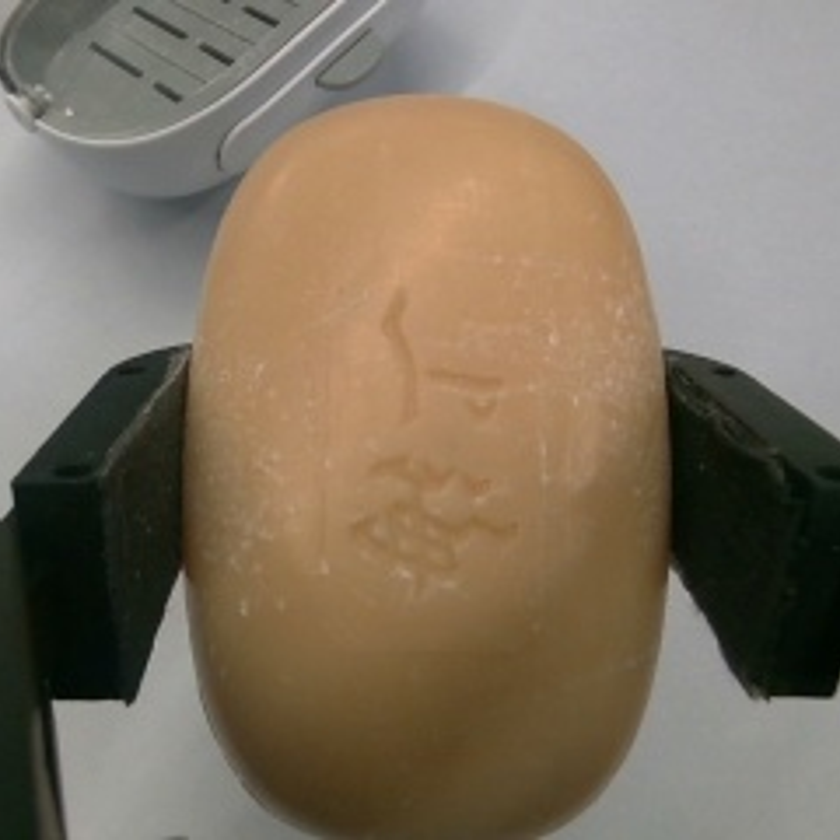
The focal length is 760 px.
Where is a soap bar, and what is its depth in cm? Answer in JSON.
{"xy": [428, 446], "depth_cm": 7.4}
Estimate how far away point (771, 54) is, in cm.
23.5
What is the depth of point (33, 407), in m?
0.21
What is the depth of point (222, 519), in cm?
7.9
